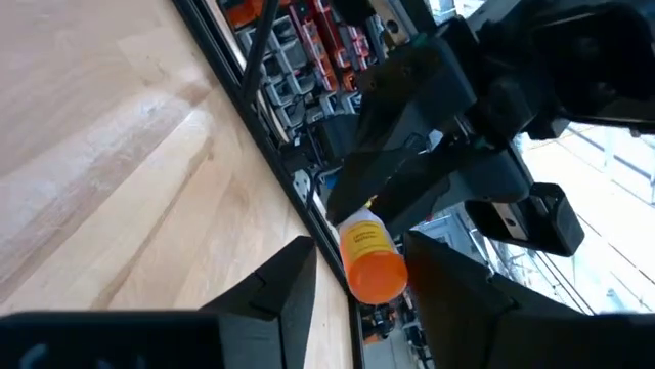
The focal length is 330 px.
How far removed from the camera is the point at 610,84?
0.122m

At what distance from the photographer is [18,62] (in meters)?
0.210

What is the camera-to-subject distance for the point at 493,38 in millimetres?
130

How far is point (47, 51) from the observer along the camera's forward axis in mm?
232

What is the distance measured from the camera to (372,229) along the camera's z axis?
0.113 meters

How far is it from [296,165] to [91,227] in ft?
1.281

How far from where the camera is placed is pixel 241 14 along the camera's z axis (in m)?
2.049

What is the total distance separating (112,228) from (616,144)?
424.6 centimetres

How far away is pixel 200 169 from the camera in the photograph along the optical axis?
36.8 centimetres

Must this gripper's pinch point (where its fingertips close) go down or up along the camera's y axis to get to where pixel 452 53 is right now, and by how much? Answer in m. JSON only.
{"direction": "up", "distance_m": 0.066}

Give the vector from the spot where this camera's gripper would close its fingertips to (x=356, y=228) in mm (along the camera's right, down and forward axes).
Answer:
(-1, -4, 5)

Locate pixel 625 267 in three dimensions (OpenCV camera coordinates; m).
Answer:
(2.970, 0.805, 3.292)

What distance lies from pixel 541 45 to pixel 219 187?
13.52 inches

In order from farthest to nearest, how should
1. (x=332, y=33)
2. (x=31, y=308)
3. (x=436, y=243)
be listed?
(x=332, y=33) > (x=31, y=308) > (x=436, y=243)

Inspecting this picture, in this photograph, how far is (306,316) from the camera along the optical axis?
0.087 meters

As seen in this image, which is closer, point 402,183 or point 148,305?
point 402,183

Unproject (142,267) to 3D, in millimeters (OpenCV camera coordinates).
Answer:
(-140, 60, 247)

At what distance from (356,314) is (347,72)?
1667 mm

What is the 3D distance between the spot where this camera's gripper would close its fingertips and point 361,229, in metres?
0.006

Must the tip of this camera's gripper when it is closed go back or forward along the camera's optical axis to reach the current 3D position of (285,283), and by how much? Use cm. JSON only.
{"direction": "back", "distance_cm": 4.0}

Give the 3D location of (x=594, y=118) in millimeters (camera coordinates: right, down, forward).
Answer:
(109, -28, 135)

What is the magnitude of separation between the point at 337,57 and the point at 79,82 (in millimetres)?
1927

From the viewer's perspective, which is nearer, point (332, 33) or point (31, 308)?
point (31, 308)

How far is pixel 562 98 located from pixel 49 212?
0.275 m

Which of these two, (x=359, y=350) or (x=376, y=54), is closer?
(x=359, y=350)

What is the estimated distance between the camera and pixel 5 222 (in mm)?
173

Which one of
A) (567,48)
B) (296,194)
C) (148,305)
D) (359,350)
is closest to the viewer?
(567,48)
